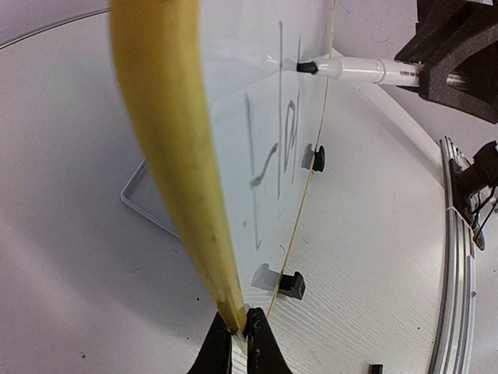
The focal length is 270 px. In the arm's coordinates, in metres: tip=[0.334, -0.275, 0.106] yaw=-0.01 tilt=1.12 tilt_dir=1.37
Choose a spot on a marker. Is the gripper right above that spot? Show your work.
Marker: pixel (369, 70)
Spot straight below the gripper: (191, 331)
Offset right in the image ≈ 0.016 m
Offset up in the image ≈ 0.063 m
Image right, in the arm's axes = (cos(yaw), sin(yaw)) = (cos(-0.01), sin(-0.01)) = (1.000, -0.010)
Image up, in the arm's axes = (-sin(yaw), cos(yaw)) = (0.010, 1.000)
Move = offset right · image right + offset up · image up = 0.016 · (1.000, -0.010) + 0.063 · (0.010, 1.000) = (0.017, 0.063) m
New position = tip + move = (0.334, -0.275) + (0.017, 0.063) = (0.351, -0.212) m
Distance to move = √(0.017² + 0.063²) = 0.065 m
Lined up (within 0.02 m)? 0.065 ≥ 0.02, so no
